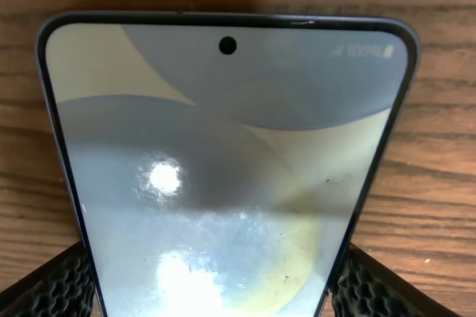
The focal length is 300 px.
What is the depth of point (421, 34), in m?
0.06
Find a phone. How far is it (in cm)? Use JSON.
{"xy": [223, 112], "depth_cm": 6.5}
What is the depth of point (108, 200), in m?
0.08
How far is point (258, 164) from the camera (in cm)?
7.1
